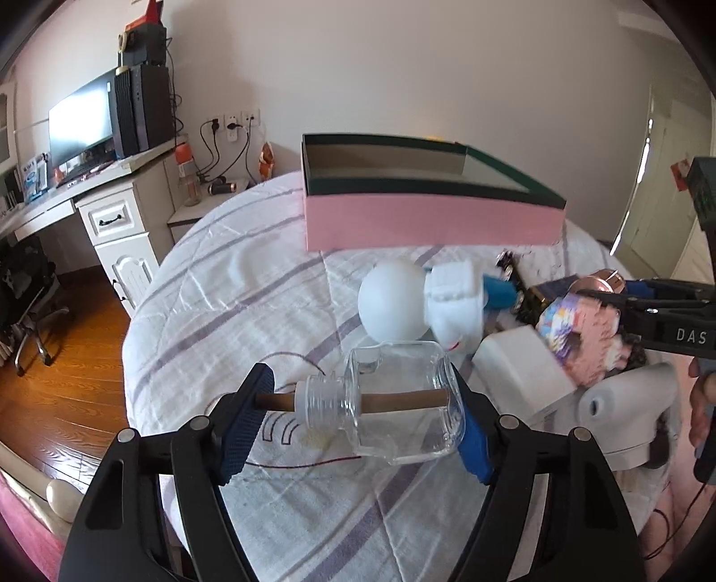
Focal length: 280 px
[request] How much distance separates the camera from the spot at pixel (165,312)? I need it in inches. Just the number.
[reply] 6.0
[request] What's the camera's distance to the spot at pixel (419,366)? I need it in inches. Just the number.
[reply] 4.6
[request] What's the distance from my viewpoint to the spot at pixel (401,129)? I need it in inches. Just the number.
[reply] 46.5
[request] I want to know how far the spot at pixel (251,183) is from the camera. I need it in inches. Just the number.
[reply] 47.3
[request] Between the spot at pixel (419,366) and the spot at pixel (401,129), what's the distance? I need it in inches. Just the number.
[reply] 54.4
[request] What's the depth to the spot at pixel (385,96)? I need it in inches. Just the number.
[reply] 41.7
